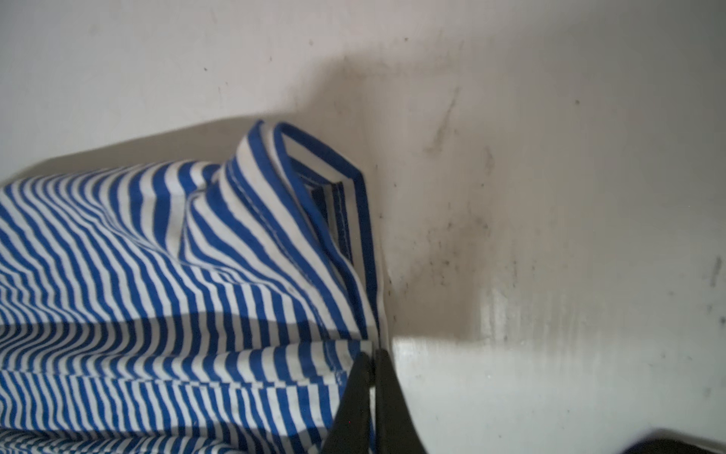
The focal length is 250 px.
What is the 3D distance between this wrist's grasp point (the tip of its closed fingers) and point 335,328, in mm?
17

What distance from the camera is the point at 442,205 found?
9.5 centimetres

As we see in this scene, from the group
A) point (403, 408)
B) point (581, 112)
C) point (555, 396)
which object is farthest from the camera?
point (555, 396)

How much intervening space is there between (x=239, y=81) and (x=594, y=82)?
0.122 m

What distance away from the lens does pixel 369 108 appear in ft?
0.300

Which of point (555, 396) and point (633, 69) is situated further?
point (555, 396)

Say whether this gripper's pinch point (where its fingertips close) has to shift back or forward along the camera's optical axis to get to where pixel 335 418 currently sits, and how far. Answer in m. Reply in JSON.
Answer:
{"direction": "back", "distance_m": 0.032}

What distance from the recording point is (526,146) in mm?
86

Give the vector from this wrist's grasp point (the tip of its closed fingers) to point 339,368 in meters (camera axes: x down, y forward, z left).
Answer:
(0.006, 0.009, 0.011)

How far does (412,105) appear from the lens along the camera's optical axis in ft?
0.293

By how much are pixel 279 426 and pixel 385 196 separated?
115 mm

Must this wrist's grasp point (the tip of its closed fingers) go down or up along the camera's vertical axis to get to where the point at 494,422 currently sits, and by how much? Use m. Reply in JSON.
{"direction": "down", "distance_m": 0.031}

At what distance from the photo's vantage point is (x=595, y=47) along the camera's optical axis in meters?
0.078

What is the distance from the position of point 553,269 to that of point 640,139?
0.047 meters

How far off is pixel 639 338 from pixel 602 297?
0.066ft

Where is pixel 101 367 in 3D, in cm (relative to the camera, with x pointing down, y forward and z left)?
(6.5, 12.1, 12.8)

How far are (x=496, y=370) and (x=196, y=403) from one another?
0.462 ft

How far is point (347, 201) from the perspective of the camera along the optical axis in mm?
96

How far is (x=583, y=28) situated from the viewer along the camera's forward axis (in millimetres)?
77

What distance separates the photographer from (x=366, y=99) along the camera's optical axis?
3.58 inches

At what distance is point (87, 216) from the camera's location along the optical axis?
0.104 meters

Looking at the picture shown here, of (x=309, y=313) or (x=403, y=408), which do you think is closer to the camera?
(x=403, y=408)

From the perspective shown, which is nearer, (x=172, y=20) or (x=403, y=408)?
(x=403, y=408)

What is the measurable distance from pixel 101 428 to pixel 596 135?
10.34 inches

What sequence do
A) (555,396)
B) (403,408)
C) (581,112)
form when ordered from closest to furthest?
1. (403,408)
2. (581,112)
3. (555,396)

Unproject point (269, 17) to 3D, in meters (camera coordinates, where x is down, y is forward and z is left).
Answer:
(-0.068, 0.090, 0.036)

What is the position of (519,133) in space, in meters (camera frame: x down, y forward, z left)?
(-0.028, 0.086, -0.051)
